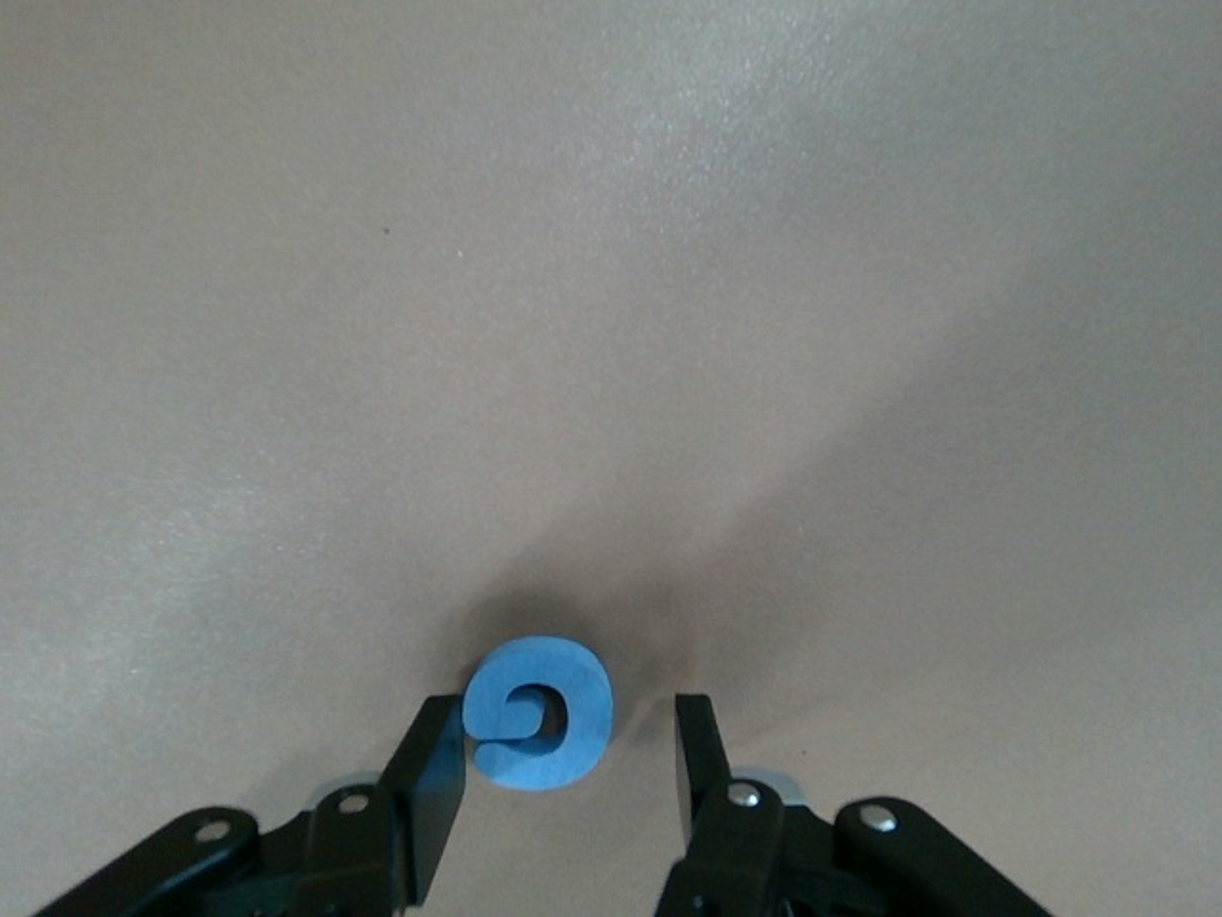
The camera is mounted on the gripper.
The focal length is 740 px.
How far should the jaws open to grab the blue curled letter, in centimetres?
About 3.1 cm across.
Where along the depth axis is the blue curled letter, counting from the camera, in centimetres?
Approximately 15.5 cm.
